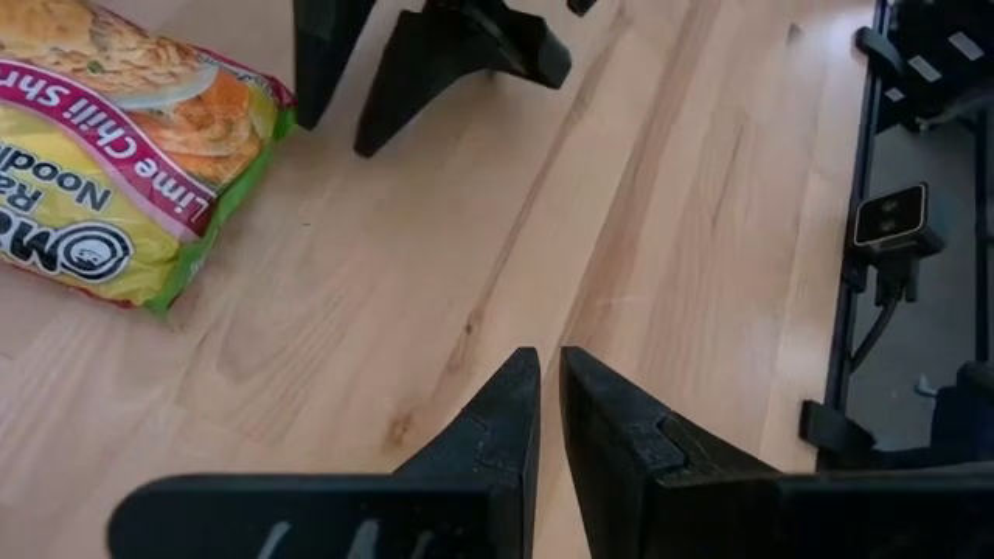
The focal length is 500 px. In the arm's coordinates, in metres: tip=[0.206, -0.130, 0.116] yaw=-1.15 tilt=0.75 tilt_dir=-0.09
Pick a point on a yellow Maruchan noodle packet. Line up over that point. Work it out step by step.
Yellow Maruchan noodle packet: at (143, 123)
Where the gripper would land: (407, 402)
Gap right in the image ~ -0.107 m
Gap up in the image ~ 0.093 m
Image right, in the arm's axes = (cos(yaw), sin(yaw)) = (cos(-1.15), sin(-1.15)) = (0.408, -0.913)
Image up, in the arm's axes = (-sin(yaw), cos(yaw)) = (0.913, 0.408)
Move = gap right * image right + gap up * image up = -0.107 * (0.408, -0.913) + 0.093 * (0.913, 0.408) = (0.041, 0.136) m
Target = tip + move = (0.206, -0.130) + (0.041, 0.136) = (0.247, 0.006) m
Distance to move = sqrt(0.041**2 + 0.136**2) = 0.142 m
Already lined up (within 0.02 m)? 0.142 >= 0.02, so no
